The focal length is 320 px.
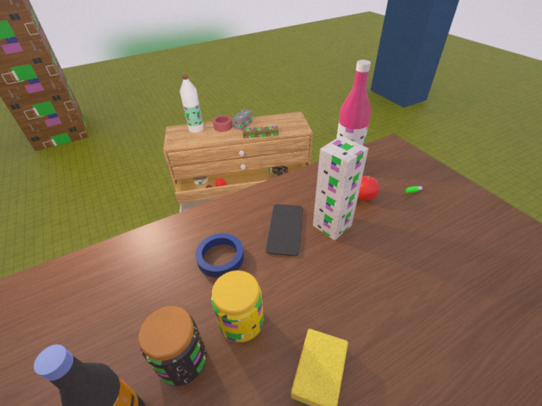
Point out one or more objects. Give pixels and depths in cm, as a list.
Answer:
- jar (173, 345): 44.8 cm
- bottle (83, 380): 35.7 cm

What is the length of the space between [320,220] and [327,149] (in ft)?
0.619

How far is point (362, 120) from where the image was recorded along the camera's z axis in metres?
0.783

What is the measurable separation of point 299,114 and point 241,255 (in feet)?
4.805

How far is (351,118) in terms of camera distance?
2.564 feet

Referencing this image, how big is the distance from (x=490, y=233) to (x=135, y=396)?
0.784 metres

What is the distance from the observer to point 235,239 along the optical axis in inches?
27.83

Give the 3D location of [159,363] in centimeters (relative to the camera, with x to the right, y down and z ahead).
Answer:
(-15.8, 22.7, 44.9)

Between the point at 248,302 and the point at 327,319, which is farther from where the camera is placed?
the point at 327,319

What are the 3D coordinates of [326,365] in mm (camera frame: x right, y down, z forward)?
(89, 259, 502)

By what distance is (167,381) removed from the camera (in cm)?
49.8

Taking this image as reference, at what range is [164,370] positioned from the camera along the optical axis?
1.517 feet

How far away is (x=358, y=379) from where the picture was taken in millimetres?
515

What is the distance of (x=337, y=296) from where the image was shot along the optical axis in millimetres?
626

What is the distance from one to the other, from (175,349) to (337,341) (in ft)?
0.856

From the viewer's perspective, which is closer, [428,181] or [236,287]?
[236,287]

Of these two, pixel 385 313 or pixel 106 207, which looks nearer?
pixel 385 313

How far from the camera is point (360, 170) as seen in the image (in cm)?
63.5
